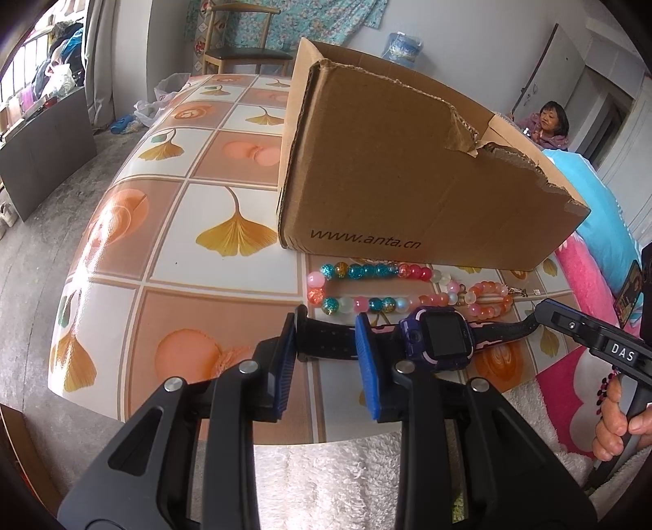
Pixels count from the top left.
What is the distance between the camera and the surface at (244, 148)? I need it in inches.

Approximately 8.8 inches

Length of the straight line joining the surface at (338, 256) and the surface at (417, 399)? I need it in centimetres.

Approximately 11.8 centimetres

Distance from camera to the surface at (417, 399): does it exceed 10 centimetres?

No

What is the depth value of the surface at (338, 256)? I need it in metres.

Approximately 0.169 metres

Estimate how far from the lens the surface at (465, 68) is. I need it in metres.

Approximately 1.422 metres

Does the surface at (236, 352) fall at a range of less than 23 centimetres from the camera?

Yes

